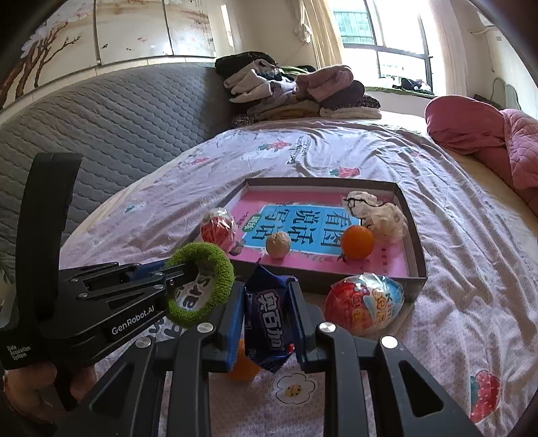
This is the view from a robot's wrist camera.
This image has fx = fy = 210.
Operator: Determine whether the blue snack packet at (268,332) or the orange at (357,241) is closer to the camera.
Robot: The nearer to the camera, of the blue snack packet at (268,332) and the orange at (357,241), is the blue snack packet.
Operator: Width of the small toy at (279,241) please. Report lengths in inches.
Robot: The real-world width of the small toy at (279,241) is close to 1.2 in.
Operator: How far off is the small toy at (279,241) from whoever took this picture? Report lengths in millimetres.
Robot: The z-distance from the camera to the small toy at (279,241) is 242 mm.
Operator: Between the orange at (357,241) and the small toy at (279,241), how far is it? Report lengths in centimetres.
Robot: The orange at (357,241) lies at a distance from the small toy at (279,241) of about 9.0 cm.
